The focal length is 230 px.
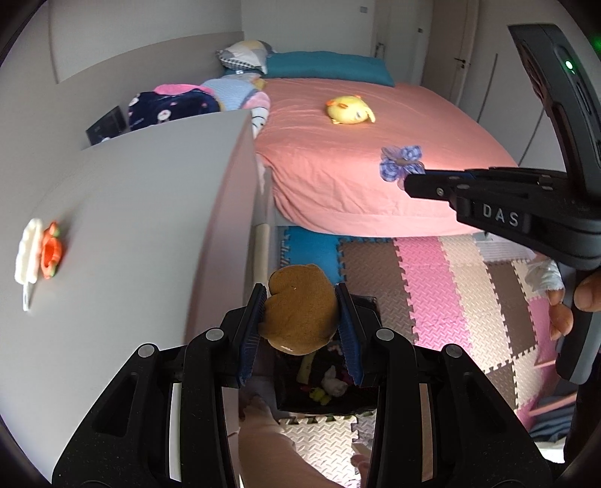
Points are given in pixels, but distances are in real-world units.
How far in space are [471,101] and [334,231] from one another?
2.394 metres

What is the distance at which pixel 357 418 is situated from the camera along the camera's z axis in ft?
2.050

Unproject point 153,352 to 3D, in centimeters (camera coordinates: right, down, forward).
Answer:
(-5.1, 3.9, 6.1)

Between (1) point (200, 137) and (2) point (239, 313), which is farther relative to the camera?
(1) point (200, 137)

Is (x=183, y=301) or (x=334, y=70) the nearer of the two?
(x=183, y=301)

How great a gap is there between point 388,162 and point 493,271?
4.434ft

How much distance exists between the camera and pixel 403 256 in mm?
1069

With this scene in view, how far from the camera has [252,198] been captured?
460 millimetres

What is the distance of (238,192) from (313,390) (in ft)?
2.323

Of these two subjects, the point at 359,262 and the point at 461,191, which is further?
the point at 359,262

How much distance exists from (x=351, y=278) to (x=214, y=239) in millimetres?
866

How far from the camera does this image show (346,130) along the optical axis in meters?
0.904

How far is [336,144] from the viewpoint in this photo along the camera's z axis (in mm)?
823

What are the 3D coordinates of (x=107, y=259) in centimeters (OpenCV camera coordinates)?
(-19.4, 1.9, 17.1)

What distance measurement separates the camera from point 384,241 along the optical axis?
1123mm

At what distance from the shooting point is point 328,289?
0.107 metres

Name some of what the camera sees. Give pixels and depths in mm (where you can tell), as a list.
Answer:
- black trash bin [329,386]: 679 mm
- wrapper [543,276]
- grey table [150,209]: 213 mm

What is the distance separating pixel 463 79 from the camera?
5.410 feet
